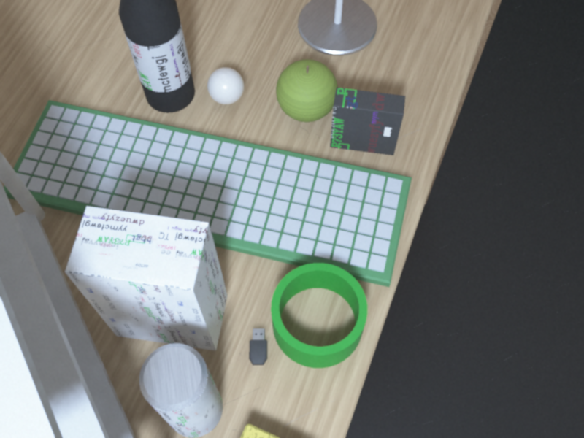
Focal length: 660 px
Query: depth from camera for the box at x=150, y=276
No need to be exact.
Result: 51 cm.
Query: Where along the depth axis is the ball at x=225, y=85, counting from the camera? No need to be exact.
Result: 76 cm.
Query: Which is closer to where the photo was taken from, the can at x=182, y=390 or the keyboard at x=219, y=188?
Result: The can.
Query: the spot at pixel x=552, y=112 further from lens than the spot at pixel x=380, y=102
Write 1 for yes and 0 for no.
Result: 1
Query: Please determine whether the spot at pixel x=347, y=266 is closer to the camera than the spot at pixel x=201, y=258. Write 1 for yes and 0 for no.
Result: 0
Query: Can you estimate how far the box at x=150, y=276 is from the ball at x=225, y=85? No need to be exact.
Result: 32 cm.
Query: Range to the spot at pixel x=444, y=24? No need to be exact.
Result: 85 cm.
